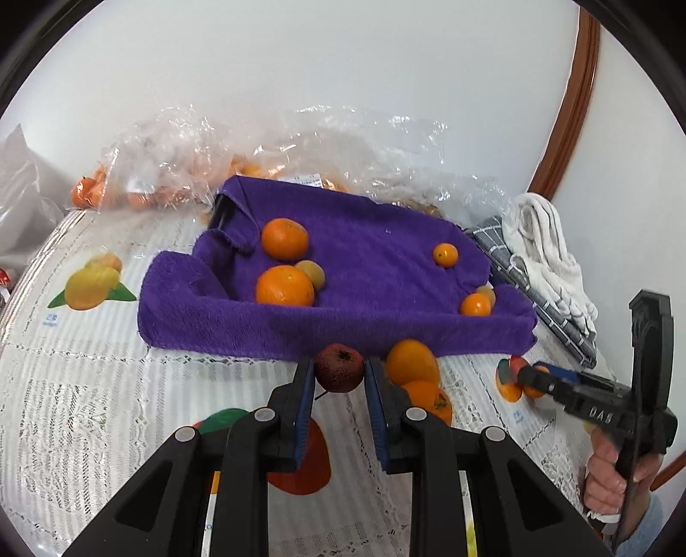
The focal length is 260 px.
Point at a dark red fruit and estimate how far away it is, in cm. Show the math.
Location: (340, 369)
Endpoints: (339, 344), (339, 393)
Size in the image = 393 - 344 = 49 px
Real size ≈ 2.3 cm
Distance from the camera = focal length · real size / size in the image = 260 · 2.3 / 49 = 12.2 cm
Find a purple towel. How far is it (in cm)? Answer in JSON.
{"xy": [377, 274], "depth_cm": 25.5}
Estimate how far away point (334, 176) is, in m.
0.326
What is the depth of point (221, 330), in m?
0.135
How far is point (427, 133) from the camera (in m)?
0.325
